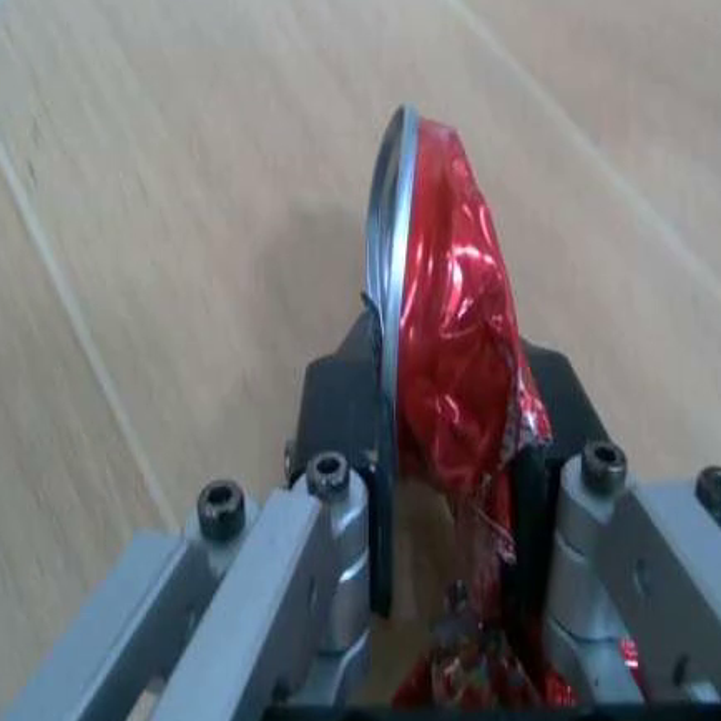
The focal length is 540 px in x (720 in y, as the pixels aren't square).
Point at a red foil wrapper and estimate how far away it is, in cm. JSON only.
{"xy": [469, 406], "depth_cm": 10.6}
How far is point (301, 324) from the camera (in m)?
0.163
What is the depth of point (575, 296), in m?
0.166
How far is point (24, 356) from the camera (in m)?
0.160
